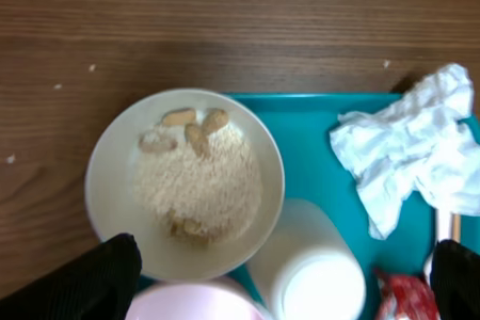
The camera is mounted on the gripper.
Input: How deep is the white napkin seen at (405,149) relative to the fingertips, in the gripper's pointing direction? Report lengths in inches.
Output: 6.2 in
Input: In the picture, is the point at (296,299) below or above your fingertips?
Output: below
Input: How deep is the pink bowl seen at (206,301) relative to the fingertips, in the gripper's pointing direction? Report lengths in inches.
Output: 3.0 in
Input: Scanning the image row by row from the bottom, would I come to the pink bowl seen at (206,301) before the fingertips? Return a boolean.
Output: true
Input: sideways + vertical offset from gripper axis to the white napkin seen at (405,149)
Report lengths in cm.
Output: right: 9.0 cm, down: 5.6 cm
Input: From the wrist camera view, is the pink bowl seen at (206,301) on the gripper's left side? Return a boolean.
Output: true
